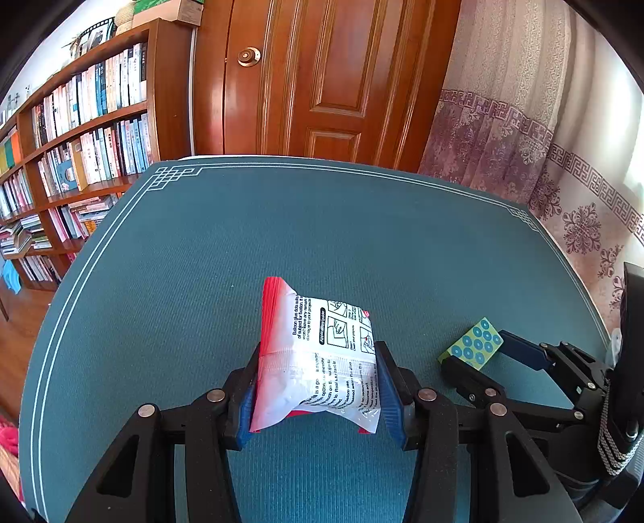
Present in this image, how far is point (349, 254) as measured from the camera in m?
0.223

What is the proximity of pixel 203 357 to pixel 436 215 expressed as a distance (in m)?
0.310

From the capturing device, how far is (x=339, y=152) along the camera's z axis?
0.795 meters

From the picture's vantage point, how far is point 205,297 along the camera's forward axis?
172 millimetres

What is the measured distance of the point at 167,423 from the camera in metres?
0.062

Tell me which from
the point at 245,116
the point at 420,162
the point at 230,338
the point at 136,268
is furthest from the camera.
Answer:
the point at 420,162

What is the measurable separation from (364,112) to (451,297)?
30.08 inches

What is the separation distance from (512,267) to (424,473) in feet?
1.033

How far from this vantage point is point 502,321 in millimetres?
196

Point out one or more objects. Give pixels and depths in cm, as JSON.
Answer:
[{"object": "block", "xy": [475, 342], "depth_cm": 15.9}, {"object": "green table mat", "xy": [242, 250], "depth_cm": 20.8}]

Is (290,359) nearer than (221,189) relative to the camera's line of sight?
Yes

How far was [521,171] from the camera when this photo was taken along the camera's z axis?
387 mm

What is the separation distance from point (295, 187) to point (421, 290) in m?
0.191

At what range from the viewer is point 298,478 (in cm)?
10.4

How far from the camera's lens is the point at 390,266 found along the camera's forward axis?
22.0 cm

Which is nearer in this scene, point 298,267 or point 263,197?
point 298,267

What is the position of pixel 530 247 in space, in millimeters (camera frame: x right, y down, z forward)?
(344, -59, 305)

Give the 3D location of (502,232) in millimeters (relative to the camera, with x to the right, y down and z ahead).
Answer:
(279, -79, 310)
